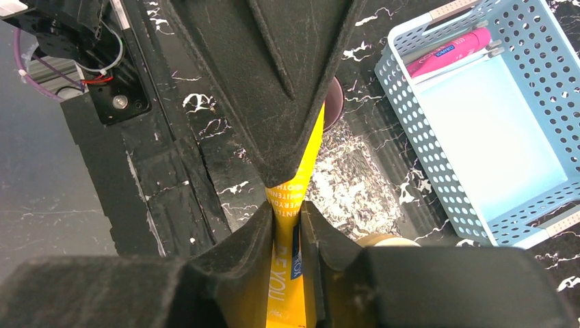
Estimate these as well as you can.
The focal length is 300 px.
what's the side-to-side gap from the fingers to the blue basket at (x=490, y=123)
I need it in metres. Around 0.303 m right.
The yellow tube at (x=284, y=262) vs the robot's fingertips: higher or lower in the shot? In the shot, the yellow tube at (x=284, y=262) appears lower than the robot's fingertips.
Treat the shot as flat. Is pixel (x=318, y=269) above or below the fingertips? In the shot, pixel (x=318, y=269) is below the fingertips.
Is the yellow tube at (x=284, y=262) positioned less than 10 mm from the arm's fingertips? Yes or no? no
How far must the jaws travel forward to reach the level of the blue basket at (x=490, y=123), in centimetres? 23.9 cm ahead.
